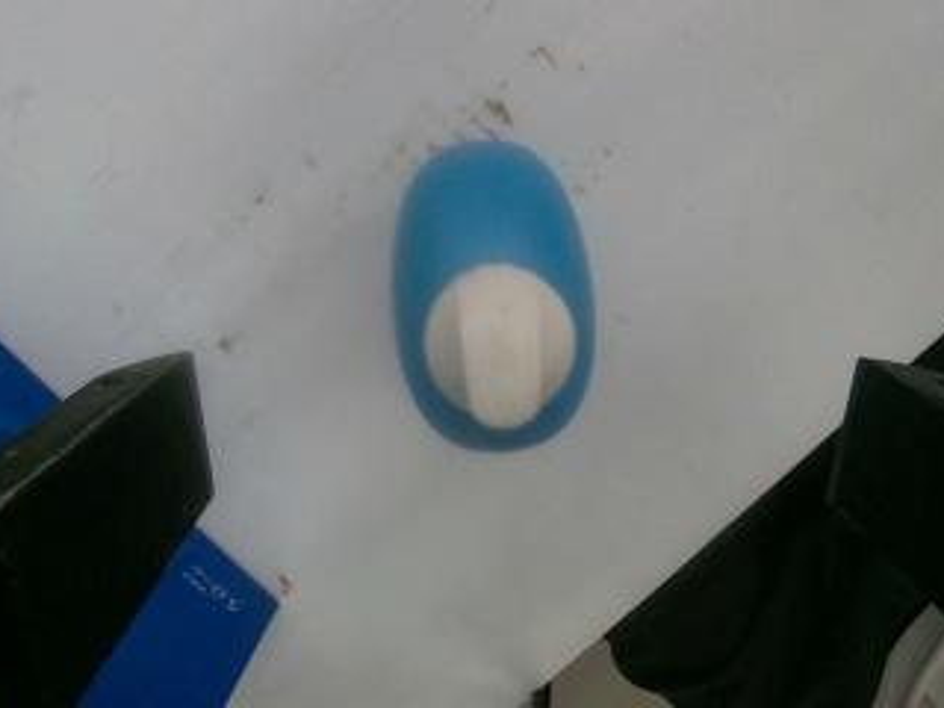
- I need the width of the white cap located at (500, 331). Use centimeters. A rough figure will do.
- ~3 cm.
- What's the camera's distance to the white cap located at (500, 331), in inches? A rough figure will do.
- ~5 in.
